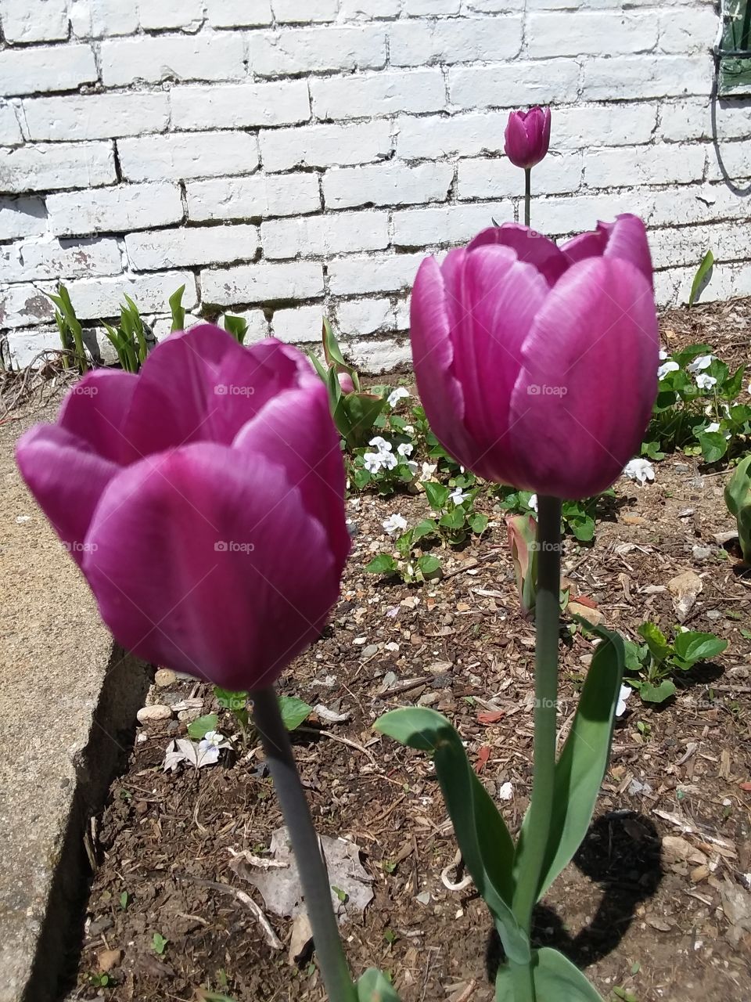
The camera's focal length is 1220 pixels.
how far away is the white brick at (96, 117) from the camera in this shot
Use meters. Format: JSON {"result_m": 1.712}
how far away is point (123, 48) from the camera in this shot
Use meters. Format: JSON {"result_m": 1.670}
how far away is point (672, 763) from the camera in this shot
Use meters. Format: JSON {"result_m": 0.952}
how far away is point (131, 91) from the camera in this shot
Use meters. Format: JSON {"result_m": 1.703}
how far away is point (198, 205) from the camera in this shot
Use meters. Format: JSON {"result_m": 1.792}
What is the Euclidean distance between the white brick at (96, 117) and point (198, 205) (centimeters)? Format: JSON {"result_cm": 18.6}
